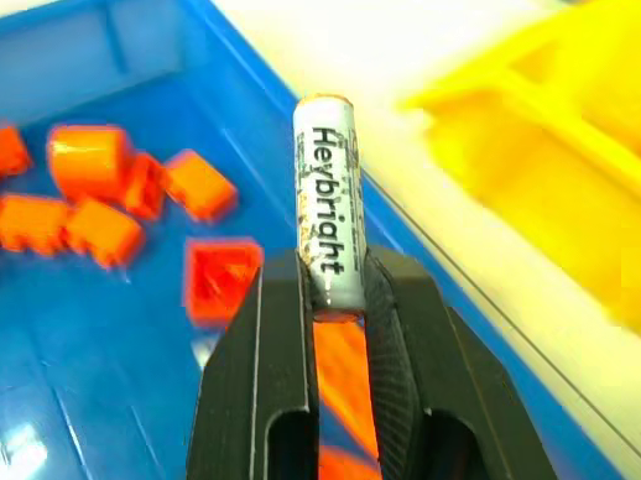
What's the camera's distance to the battery at pixel 327,199 (inches)? Return JSON. Answer: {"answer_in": 4.0}
Set the gripper width for the battery at pixel 327,199: how wide is it (inches)? Return JSON. Answer: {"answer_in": 0.5}
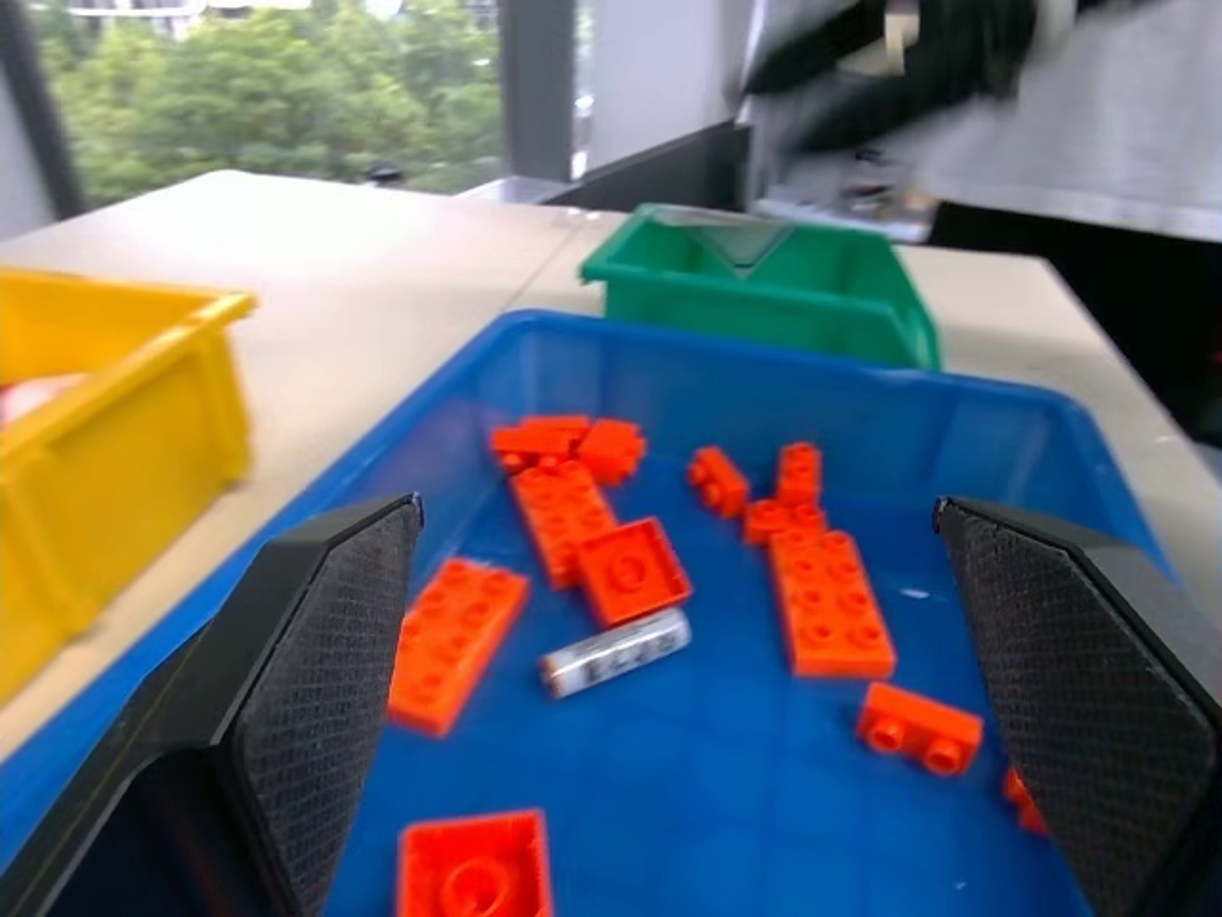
What's the camera's distance to the orange square brick at pixel 634,572 (inches)? Return JSON. Answer: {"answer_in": 10.0}
Set the gripper width for the orange square brick at pixel 634,572: how wide is it (inches)? Return JSON. Answer: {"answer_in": 1.3}
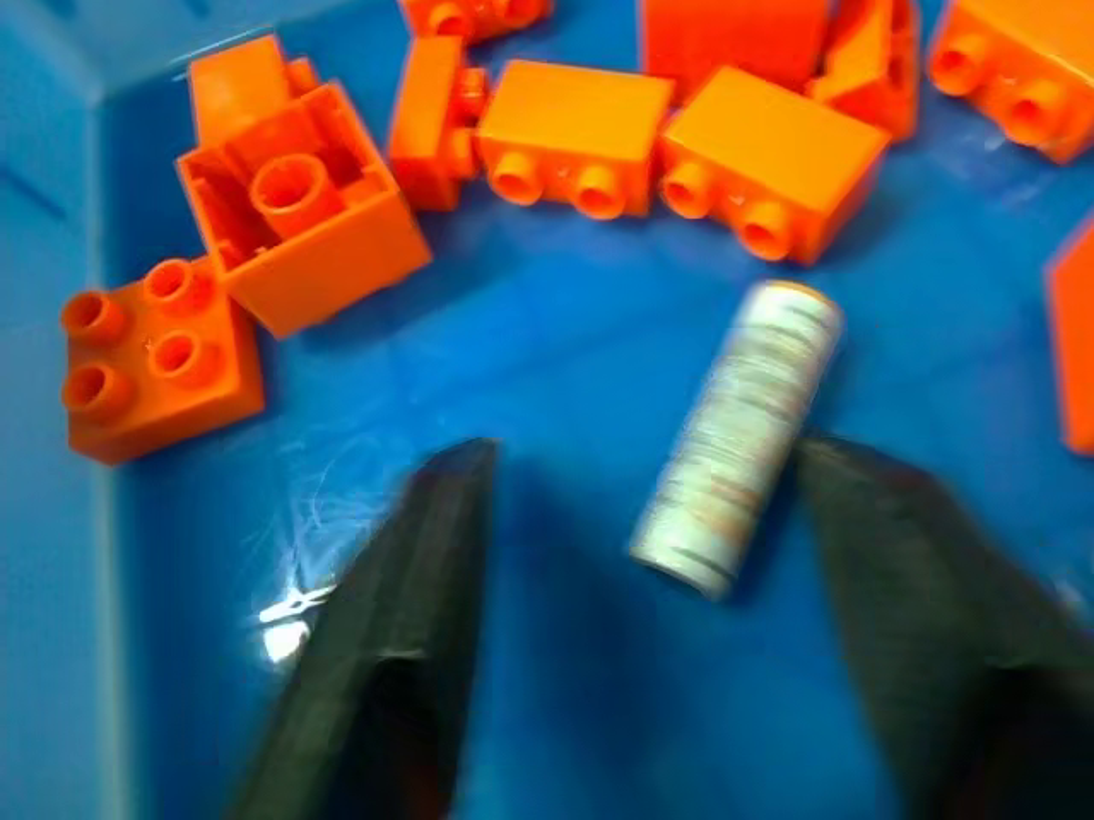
What's the camera's distance to the battery at pixel 735,438 (inches)? Return JSON. Answer: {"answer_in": 3.8}
